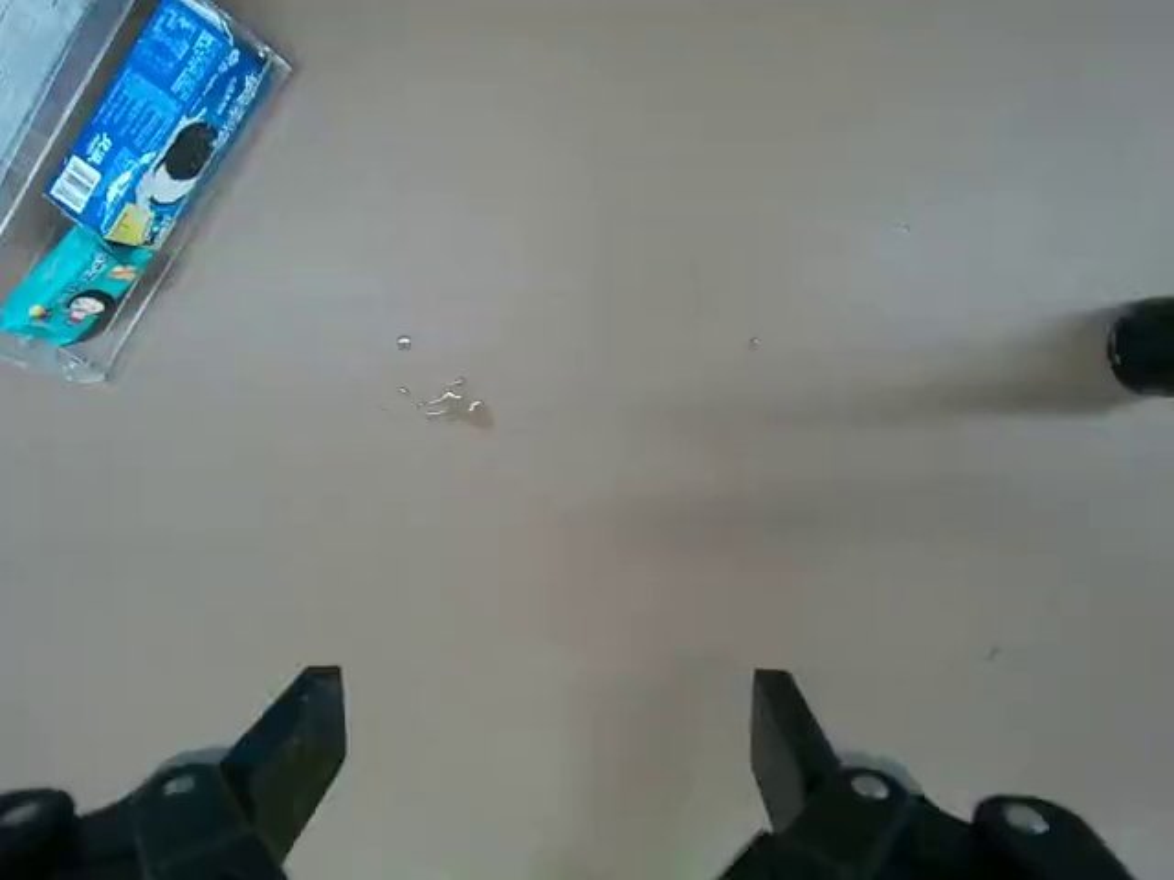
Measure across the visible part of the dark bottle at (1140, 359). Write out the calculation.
Real size ≈ 8.0 cm
Edges: (1140, 301), (1140, 393)
Size in pixels = 393 - 301 = 92 px
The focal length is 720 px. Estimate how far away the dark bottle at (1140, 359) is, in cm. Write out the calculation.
Depth = focal length × real size / size in pixels = 720 × 8.0 / 92 = 62.6 cm
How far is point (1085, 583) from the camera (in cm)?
65.5
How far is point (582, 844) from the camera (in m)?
0.687
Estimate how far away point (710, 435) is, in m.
0.626
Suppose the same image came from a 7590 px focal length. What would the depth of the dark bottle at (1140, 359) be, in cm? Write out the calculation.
Depth = focal length × real size / size in pixels = 7590 × 8.0 / 92 = 660.0 cm
